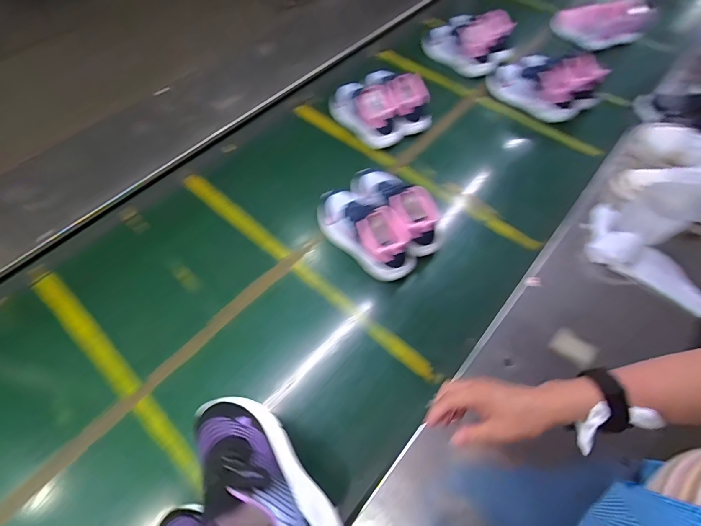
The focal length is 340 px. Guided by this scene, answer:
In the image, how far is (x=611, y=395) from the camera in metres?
0.330

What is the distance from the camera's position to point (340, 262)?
2.316 feet

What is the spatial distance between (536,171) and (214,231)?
0.986m

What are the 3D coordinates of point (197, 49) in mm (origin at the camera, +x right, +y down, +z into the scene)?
(-776, -1084, 1701)

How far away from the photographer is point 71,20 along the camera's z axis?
1660mm

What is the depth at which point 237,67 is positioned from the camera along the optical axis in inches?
39.12

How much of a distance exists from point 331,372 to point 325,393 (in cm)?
3.5

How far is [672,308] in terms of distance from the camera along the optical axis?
1.955ft

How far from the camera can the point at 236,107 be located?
1.022m

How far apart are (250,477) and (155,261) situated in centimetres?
49.5

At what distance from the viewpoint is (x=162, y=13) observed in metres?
1.689

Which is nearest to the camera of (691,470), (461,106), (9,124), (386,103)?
(691,470)

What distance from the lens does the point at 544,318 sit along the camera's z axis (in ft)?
1.970

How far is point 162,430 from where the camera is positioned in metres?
0.535

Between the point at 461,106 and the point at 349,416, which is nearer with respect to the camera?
the point at 349,416

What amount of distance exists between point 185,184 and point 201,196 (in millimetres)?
68

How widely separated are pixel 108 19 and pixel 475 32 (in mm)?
1837

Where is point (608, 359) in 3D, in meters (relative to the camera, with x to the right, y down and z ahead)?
(0.419, 0.156, 0.546)

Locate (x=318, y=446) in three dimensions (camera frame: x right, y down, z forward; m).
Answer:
(-0.051, 0.290, 0.530)

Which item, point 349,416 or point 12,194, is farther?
point 12,194

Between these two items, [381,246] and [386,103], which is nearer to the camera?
[381,246]

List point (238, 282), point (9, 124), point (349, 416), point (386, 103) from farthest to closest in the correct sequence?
point (9, 124) > point (386, 103) > point (238, 282) > point (349, 416)

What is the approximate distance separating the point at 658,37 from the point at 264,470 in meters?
1.554
